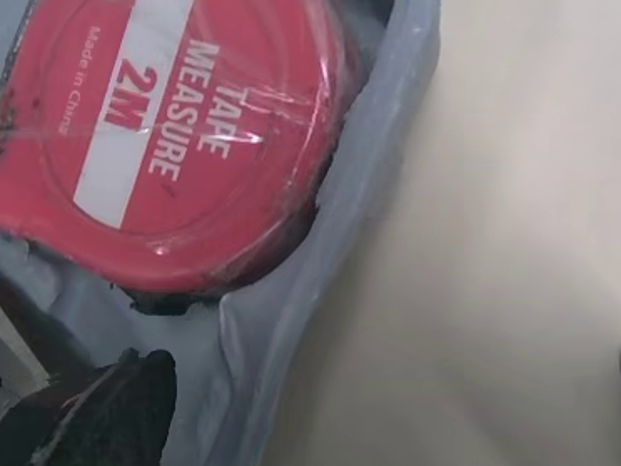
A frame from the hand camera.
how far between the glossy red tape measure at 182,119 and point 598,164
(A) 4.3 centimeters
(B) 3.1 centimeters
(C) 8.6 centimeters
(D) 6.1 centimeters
(D) 6.1 centimeters
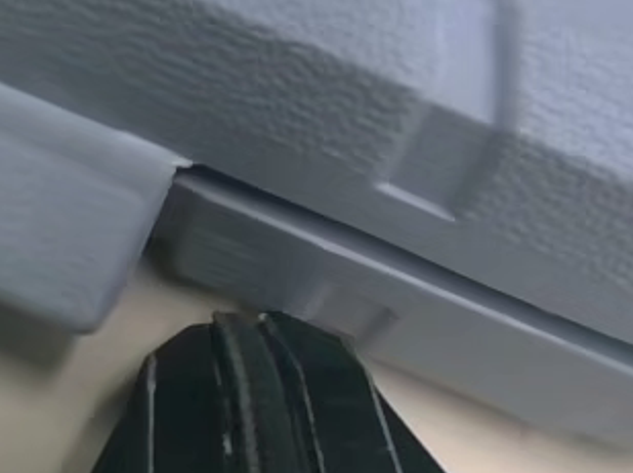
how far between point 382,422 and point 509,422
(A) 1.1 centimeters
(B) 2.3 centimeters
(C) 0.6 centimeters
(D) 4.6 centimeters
(D) 4.6 centimeters
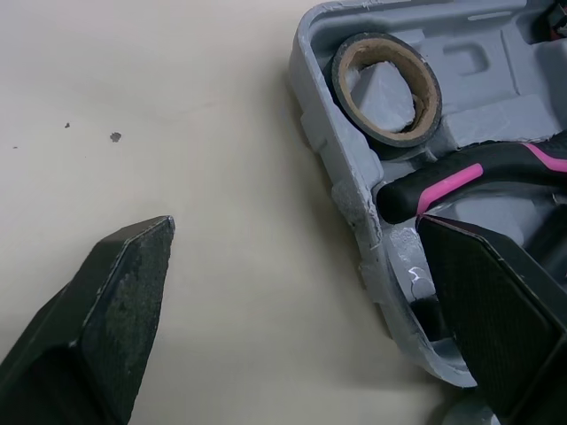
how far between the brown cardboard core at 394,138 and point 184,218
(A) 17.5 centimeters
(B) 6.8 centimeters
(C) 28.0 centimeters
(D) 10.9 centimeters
(B) 6.8 centimeters
